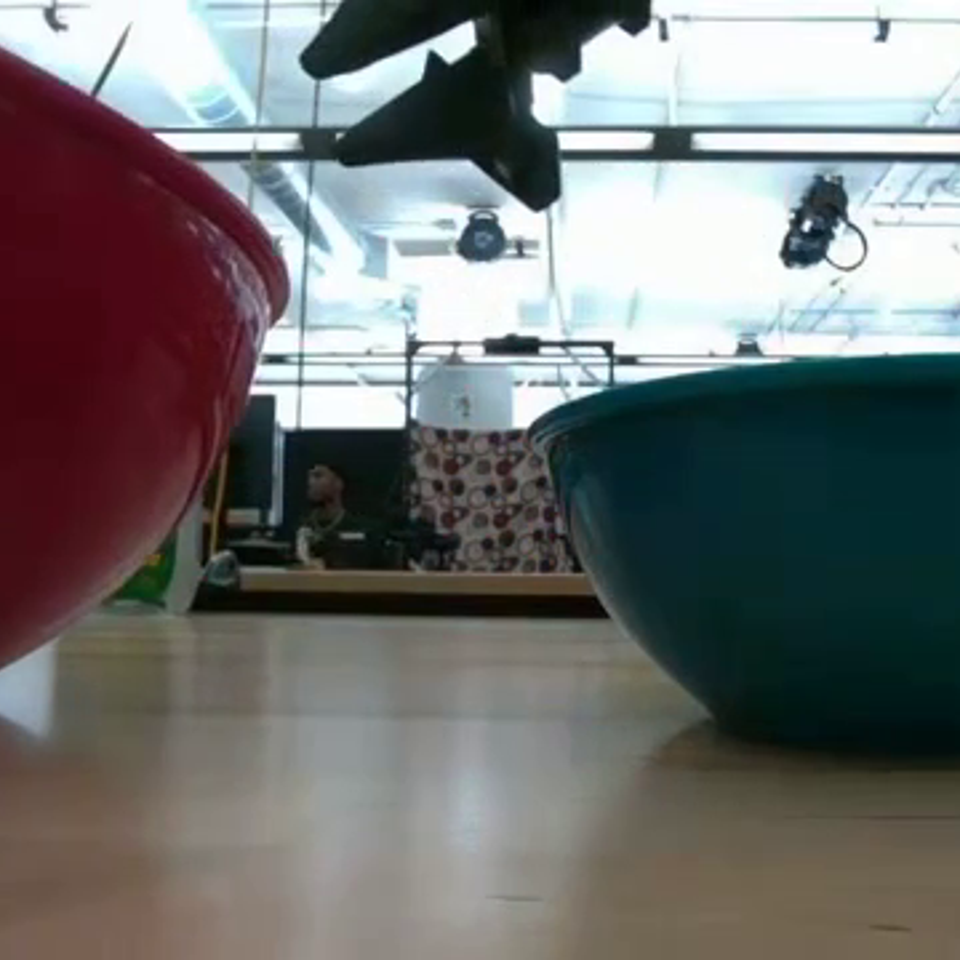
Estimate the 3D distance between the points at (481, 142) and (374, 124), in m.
0.044
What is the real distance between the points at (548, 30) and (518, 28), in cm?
1.6
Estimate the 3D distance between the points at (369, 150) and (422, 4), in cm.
6.3
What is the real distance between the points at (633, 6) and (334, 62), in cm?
13.5
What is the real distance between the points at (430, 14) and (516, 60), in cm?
6.6
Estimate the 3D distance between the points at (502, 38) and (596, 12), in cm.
4.0
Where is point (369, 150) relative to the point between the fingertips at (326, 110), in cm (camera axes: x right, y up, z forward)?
1.2, -0.9, 1.7
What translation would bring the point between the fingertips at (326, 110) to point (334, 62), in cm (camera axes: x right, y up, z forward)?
0.9, 0.8, -2.2
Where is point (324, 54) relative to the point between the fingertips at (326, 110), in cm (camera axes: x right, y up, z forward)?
0.5, 1.0, -2.2
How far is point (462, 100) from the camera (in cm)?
36.6
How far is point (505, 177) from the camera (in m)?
0.426
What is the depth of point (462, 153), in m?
0.365
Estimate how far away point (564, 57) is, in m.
0.356
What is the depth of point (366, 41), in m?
0.305
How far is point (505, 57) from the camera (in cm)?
36.9
